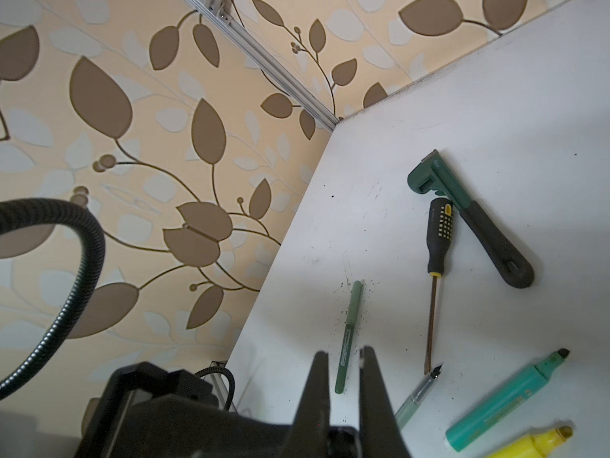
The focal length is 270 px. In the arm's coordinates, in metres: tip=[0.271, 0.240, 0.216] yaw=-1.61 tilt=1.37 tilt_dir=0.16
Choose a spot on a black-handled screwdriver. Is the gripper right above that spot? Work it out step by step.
Black-handled screwdriver: pixel (441, 209)
Going straight down, the gripper lands at: (533, 438)
Gap right in the image: about 0.006 m (as if seen from straight overhead; perspective puts the point's pixel left of the landing spot)
Gap up in the image: about 0.206 m
Image right, in the arm's axes = (cos(yaw), sin(yaw)) = (cos(-1.61), sin(-1.61)) = (-0.039, -0.999)
Image up, in the arm's axes = (-sin(yaw), cos(yaw)) = (0.999, -0.039)
Move = gap right * image right + gap up * image up = 0.006 * (-0.039, -0.999) + 0.206 * (0.999, -0.039) = (0.206, -0.014) m
Target = tip + move = (0.271, 0.240) + (0.206, -0.014) = (0.477, 0.226) m
Length of the move = sqrt(0.206^2 + (-0.014)^2) = 0.206 m
Lined up (within 0.02 m)? 0.206 >= 0.02, so no
